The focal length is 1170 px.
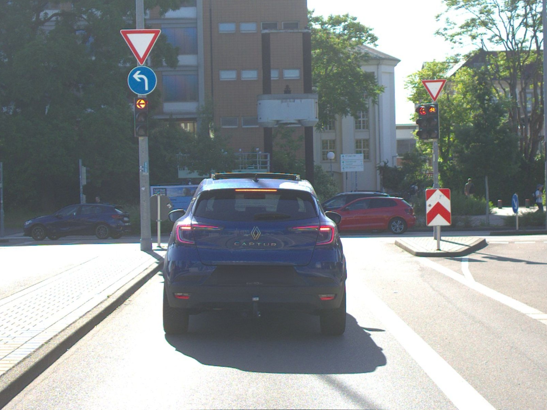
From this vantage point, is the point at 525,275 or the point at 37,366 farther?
the point at 525,275

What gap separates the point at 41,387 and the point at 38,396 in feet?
1.20

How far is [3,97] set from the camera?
60532mm

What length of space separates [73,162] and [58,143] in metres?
1.44

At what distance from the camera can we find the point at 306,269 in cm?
1081

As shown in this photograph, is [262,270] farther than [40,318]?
No

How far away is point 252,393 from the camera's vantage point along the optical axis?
28.1ft

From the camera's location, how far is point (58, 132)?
61423 mm

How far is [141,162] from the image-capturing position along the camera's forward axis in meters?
63.8

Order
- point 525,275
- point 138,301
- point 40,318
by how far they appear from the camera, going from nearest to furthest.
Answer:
point 40,318
point 138,301
point 525,275

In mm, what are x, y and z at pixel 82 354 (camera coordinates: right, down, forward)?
(-1676, 1306, 10306)

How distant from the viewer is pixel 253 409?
26.2 ft

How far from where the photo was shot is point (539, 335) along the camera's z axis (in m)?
11.9

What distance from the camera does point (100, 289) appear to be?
1536 centimetres

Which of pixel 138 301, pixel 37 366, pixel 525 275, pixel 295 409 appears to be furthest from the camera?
pixel 525 275

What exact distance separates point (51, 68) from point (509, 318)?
4987 centimetres

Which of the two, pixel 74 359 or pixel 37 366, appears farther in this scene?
pixel 74 359

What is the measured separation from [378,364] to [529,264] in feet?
40.3

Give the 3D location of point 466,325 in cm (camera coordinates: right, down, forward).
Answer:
(210, 130, 1278)

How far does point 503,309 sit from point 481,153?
35.9 metres

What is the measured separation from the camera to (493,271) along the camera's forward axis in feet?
66.2

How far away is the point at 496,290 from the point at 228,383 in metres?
8.73

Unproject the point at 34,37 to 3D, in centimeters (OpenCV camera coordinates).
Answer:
(-1241, -865, 6088)
